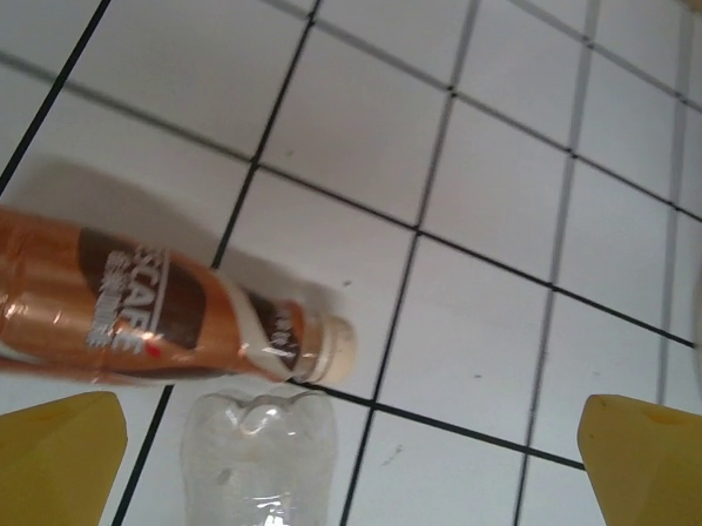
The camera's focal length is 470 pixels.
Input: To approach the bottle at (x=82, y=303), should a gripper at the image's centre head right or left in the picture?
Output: left
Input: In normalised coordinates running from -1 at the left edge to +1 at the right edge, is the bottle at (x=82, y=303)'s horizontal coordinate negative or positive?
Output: negative
